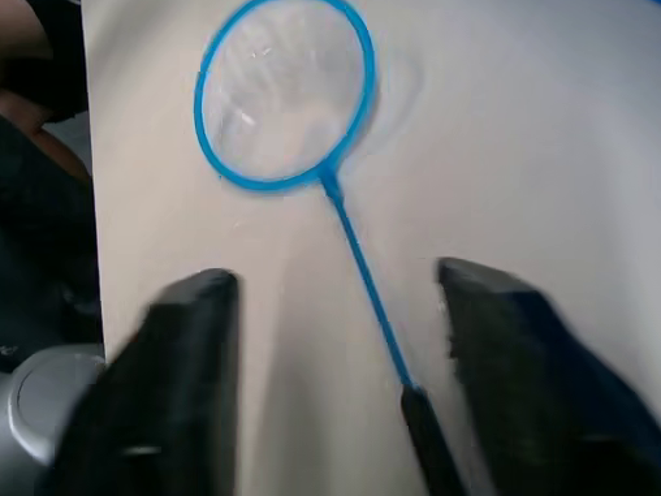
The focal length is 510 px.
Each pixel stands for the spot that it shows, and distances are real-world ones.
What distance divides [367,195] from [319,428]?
0.063m

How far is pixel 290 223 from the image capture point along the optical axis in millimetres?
153

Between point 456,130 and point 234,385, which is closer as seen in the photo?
point 234,385

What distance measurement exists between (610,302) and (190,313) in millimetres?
85

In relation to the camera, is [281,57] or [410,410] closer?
[410,410]

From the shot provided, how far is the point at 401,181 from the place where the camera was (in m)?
0.141

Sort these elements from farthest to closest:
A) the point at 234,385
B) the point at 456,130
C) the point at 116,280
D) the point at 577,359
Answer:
the point at 116,280
the point at 456,130
the point at 234,385
the point at 577,359

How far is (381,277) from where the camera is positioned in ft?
0.426

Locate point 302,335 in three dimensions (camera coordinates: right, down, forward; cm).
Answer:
(-0.8, 2.3, 13.5)

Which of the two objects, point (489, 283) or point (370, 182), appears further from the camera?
point (370, 182)

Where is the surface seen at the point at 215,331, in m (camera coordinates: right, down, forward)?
(-0.017, 0.012, 0.074)

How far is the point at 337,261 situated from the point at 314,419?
42mm

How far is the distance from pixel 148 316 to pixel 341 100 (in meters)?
0.110

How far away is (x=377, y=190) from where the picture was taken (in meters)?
0.143

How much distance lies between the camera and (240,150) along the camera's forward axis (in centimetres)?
17.5

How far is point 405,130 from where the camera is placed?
14.7cm

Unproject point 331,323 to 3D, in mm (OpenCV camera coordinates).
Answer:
(0, 19, 132)

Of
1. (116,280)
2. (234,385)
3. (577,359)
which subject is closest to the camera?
(577,359)

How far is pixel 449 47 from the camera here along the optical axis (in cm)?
15.2

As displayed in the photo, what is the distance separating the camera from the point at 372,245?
0.136m

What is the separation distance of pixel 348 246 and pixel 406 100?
1.90 inches

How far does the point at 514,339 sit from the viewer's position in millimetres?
70

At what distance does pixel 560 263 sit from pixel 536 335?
0.052 meters
